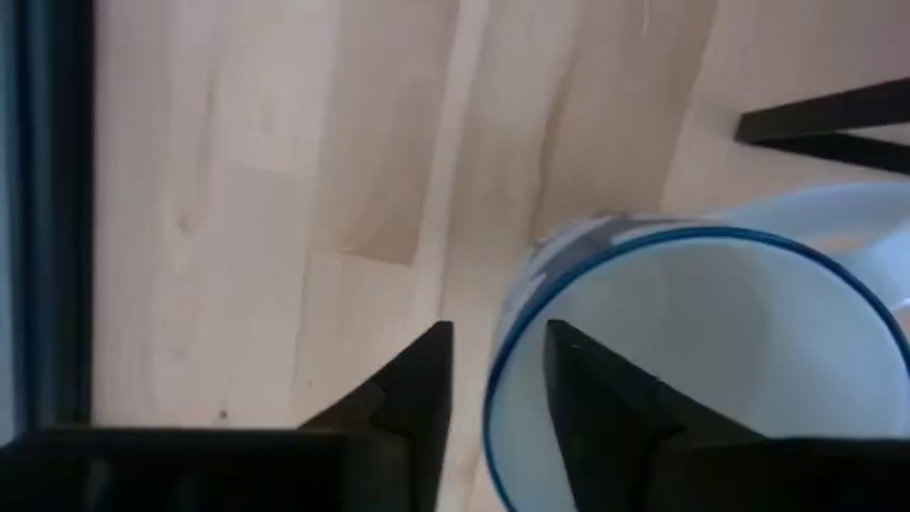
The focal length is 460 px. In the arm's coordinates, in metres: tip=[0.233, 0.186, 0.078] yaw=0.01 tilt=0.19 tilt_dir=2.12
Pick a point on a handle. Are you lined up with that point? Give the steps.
Handle: pixel (863, 208)
Going straight down, the gripper lands at: (504, 270)
Error right in the picture ≈ 0.140 m
Error up in the picture ≈ 0.027 m
Picture right, in the arm's axes = (cos(yaw), sin(yaw)) = (cos(0.01), sin(0.01)) = (1.000, 0.010)
Picture up, in the arm's axes = (-sin(yaw), cos(yaw)) = (-0.010, 1.000)
Move = error right × picture right + error up × picture up = 0.140 × (1.000, 0.010) + 0.027 × (-0.010, 1.000) = (0.140, 0.028) m
Goal = tip + move = (0.233, 0.186) + (0.140, 0.028) = (0.373, 0.214) m
Distance to move = √(0.140² + 0.028²) = 0.143 m
Lined up (within 0.02 m)? 0.143 ≥ 0.02, so no
